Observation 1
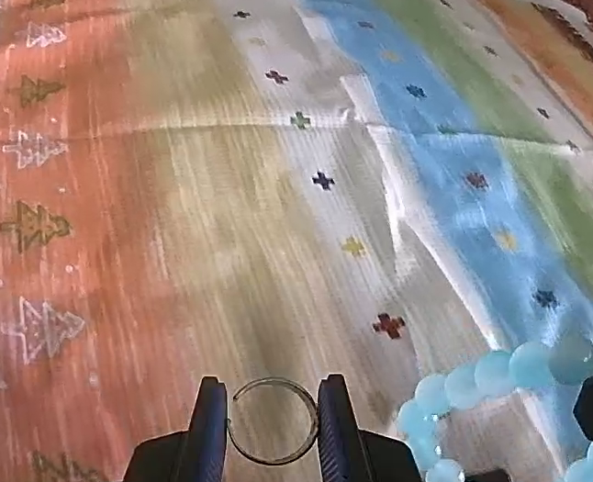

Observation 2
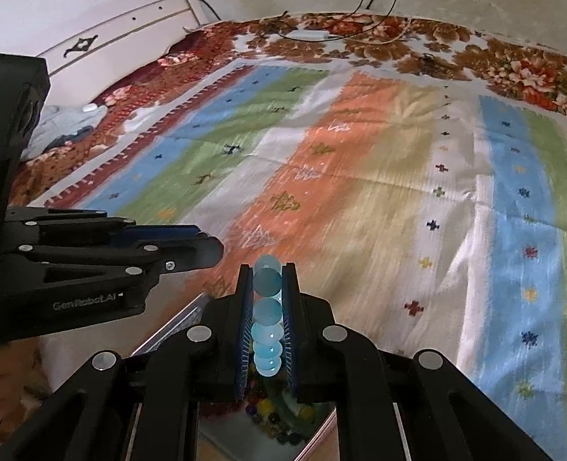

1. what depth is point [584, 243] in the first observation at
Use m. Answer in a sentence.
I'd say 0.45 m.
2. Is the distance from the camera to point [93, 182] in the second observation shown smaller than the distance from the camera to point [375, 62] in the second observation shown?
Yep
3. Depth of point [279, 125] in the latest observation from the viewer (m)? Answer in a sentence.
The depth is 0.55 m.
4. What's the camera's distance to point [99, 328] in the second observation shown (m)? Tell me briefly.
Close to 0.29 m.
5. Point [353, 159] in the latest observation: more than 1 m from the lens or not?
Nope
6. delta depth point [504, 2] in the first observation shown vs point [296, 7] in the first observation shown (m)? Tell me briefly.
by 0.28 m
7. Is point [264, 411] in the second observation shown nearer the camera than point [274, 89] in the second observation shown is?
Yep
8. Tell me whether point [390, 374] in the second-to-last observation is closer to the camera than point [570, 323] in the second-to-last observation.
Yep
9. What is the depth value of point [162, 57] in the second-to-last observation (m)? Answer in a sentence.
I'd say 0.44 m.
